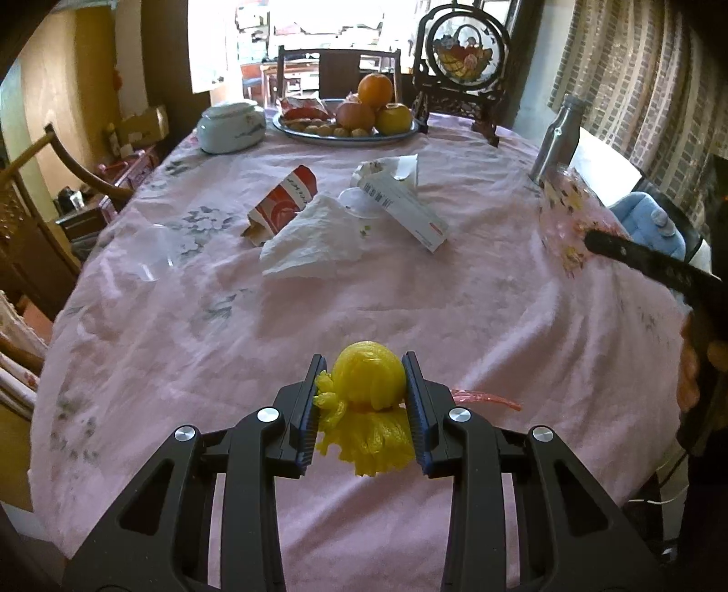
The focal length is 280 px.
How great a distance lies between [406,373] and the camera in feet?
0.345

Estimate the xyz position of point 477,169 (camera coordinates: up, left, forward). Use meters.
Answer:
(0.222, -0.206, 0.448)

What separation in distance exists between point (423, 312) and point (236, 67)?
373.9 cm

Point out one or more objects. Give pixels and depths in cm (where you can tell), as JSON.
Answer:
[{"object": "white box", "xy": [405, 212], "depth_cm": 26.6}, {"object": "framed ornament", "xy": [464, 55]}, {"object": "white tissue", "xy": [319, 237], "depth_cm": 24.1}, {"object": "metal bottle", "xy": [560, 137], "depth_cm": 37.7}, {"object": "red strip", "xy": [487, 397]}, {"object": "crumpled yellow plastic bag", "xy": [367, 380], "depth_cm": 9.5}]

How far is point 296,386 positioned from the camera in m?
0.097

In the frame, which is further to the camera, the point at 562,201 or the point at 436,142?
the point at 436,142

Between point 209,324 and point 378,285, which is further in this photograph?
point 378,285

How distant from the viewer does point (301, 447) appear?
0.231ft

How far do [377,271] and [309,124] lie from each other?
1.248 feet

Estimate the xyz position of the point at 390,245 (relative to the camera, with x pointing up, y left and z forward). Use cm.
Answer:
(4.6, -2.6, 28.1)

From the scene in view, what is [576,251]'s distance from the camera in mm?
173

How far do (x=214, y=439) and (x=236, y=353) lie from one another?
0.421 ft

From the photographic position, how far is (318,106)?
0.494 m

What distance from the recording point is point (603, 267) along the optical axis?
1.007 ft

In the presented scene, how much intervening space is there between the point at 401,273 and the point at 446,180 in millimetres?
225

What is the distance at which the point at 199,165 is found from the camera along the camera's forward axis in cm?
38.0

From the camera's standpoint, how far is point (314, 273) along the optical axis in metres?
0.233
